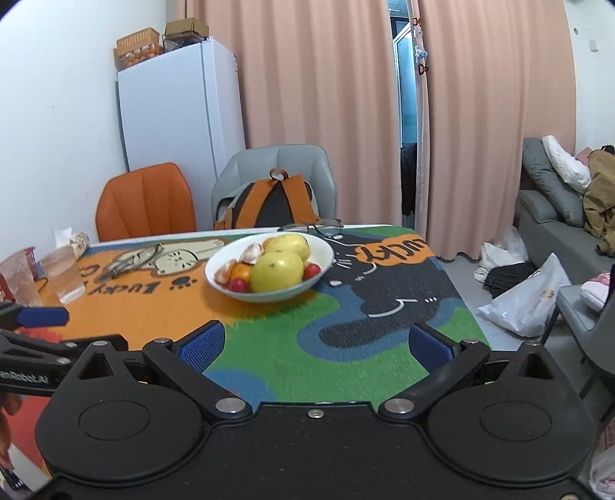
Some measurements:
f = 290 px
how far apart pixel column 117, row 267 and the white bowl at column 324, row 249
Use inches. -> Approximately 18.4 inches.
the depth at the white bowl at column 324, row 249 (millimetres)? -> Approximately 467 millimetres.
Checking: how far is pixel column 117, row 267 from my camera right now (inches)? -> Approximately 21.1 inches.
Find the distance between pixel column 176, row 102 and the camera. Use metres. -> Approximately 1.044 metres.
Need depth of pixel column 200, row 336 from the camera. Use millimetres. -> Approximately 102 millimetres.
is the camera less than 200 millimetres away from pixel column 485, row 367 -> Yes.
